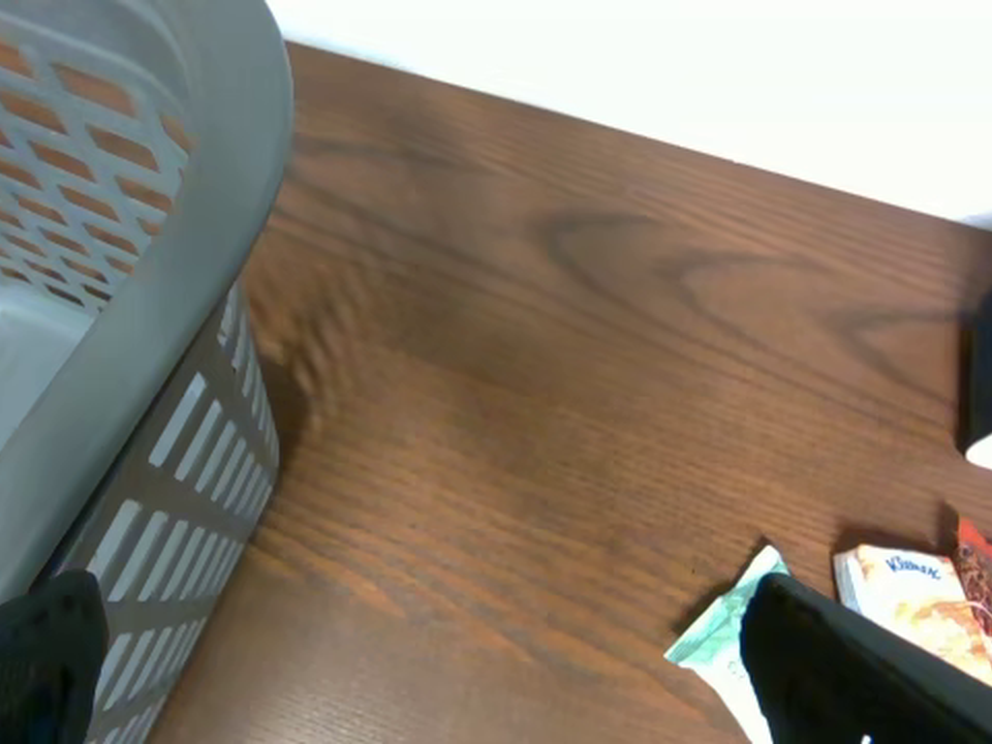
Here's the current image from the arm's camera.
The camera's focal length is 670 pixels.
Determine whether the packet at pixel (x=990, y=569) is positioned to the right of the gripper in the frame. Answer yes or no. Yes.
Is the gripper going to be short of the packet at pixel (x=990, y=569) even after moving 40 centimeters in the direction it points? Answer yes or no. No.
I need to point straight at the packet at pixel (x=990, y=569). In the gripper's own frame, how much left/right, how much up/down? 29.9 centimeters right; 17.3 centimeters down.
